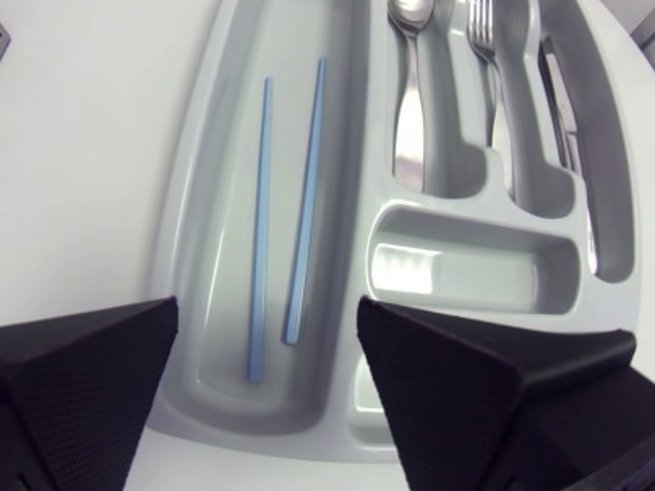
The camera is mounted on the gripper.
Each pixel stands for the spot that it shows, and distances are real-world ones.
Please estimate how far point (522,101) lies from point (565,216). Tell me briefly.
The distance of point (522,101) from point (565,216) is about 10.2 cm.
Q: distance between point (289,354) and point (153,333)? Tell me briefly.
The distance separating point (289,354) and point (153,333) is roughly 10.3 cm.
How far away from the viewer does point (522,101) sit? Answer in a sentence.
From the viewpoint of this photo, point (522,101) is 22.6 cm away.
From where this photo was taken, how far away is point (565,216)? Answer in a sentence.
The estimated depth of point (565,216) from the camera is 17.4 cm.
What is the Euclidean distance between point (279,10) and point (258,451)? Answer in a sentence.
The vector from point (279,10) to point (258,451) has a length of 27.7 cm.
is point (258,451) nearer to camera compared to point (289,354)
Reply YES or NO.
YES
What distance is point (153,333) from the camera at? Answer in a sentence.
From the viewpoint of this photo, point (153,333) is 8.8 cm away.
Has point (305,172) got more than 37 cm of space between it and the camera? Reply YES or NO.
NO
